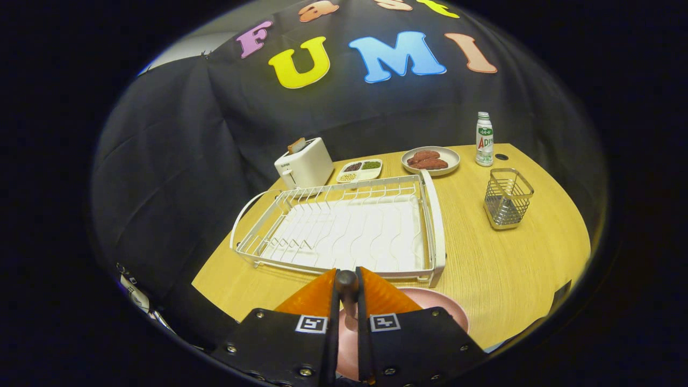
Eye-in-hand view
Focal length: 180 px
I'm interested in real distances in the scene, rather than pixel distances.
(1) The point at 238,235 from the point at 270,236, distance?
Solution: Close to 6.7 inches.
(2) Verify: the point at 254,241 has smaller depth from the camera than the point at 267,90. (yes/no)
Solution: Yes.
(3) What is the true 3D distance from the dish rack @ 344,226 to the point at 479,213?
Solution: Around 11.8 inches, point to point.
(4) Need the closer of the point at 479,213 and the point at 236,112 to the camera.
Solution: Closer: the point at 479,213
